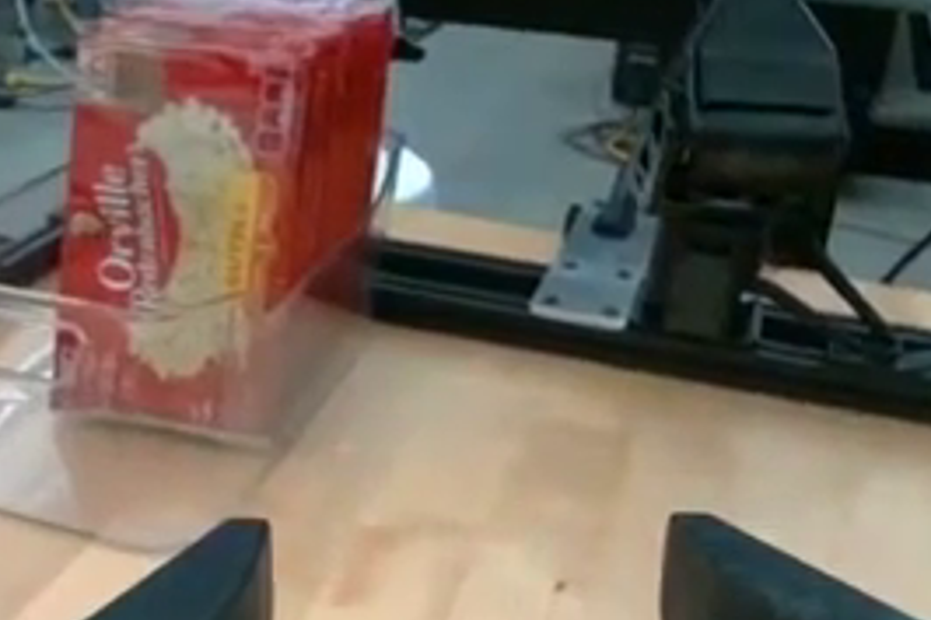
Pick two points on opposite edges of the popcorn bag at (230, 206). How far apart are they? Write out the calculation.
Real size ≈ 13.5 cm
Edge pixels: (68, 185), (366, 224)
Apparent size = sqrt((366 - 68)^2 + (224 - 185)^2) = 301 px
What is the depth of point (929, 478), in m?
0.50
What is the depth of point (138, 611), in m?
0.08
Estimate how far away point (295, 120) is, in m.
0.46
